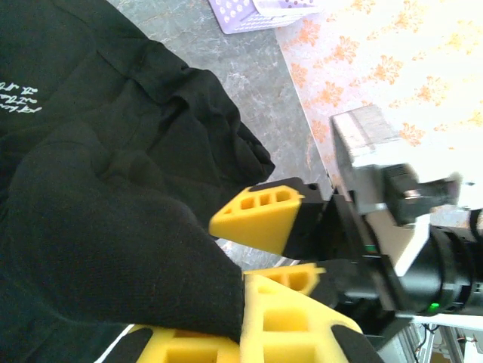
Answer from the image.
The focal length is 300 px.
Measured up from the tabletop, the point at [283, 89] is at 0.0 centimetres.
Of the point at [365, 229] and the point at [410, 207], the point at [365, 229] is lower.
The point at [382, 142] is 27.4 centimetres above the tabletop.
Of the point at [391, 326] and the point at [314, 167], the point at [391, 326] is higher.
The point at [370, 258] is 24.7 centimetres above the tabletop.
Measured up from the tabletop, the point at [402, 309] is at 26.2 centimetres.
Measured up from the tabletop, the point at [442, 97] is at 22.9 centimetres.
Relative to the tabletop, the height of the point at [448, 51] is 25.5 centimetres.
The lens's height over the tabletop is 31.6 centimetres.
